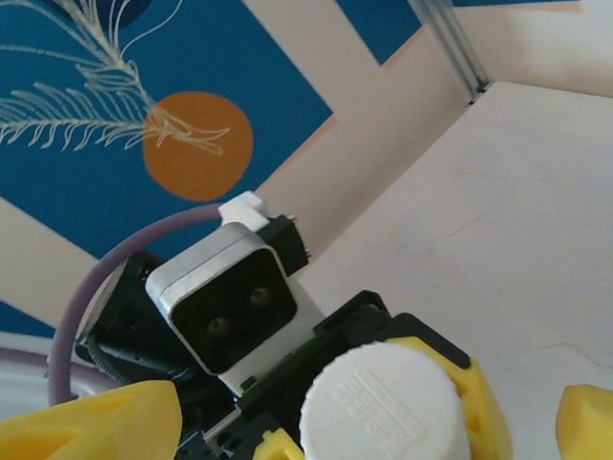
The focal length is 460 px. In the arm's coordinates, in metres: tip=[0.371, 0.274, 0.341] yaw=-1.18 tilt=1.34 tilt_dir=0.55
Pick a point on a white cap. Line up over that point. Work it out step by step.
White cap: pixel (383, 438)
Going straight down, the gripper lands at: (410, 435)
Error right in the image: about -0.005 m
Error up in the image: about 0.000 m
Image right, in the arm's axes = (cos(yaw), sin(yaw)) = (cos(-1.18), sin(-1.18)) = (0.381, -0.925)
Image up, in the arm's axes = (-sin(yaw), cos(yaw)) = (0.925, 0.381)
Move = error right * image right + error up * image up = -0.005 * (0.381, -0.925) + 0.000 * (0.925, 0.381) = (-0.002, 0.005) m
New position = tip + move = (0.371, 0.274) + (-0.002, 0.005) = (0.369, 0.279) m
Length of the move = sqrt((-0.002)^2 + 0.005^2) = 0.005 m
Lined up before moving (within 0.02 m)? 0.005 < 0.02, so yes
